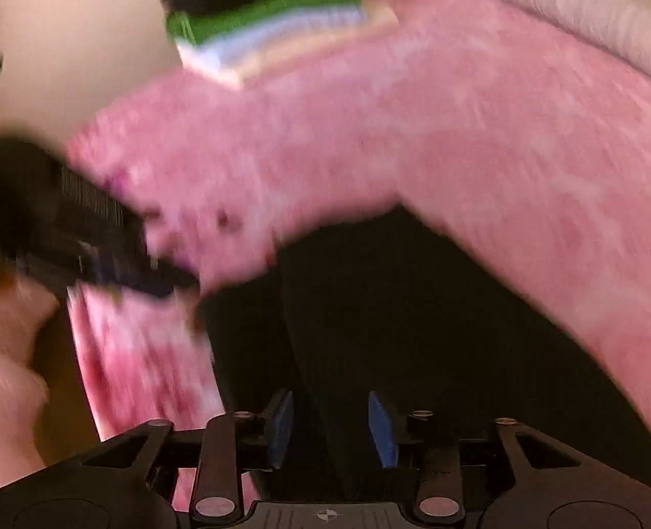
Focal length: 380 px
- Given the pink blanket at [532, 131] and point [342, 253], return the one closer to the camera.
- Point [342, 253] is in front.
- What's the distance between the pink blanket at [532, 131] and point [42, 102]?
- Looks like 1084 mm.
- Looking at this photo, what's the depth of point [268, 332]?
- Maybe 221 mm.
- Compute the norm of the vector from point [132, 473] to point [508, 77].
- Best guess: 496 mm.
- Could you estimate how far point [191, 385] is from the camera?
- 206 mm from the camera.
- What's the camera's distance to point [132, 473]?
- About 59 mm from the camera.
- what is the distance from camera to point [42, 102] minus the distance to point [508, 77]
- About 357 mm.
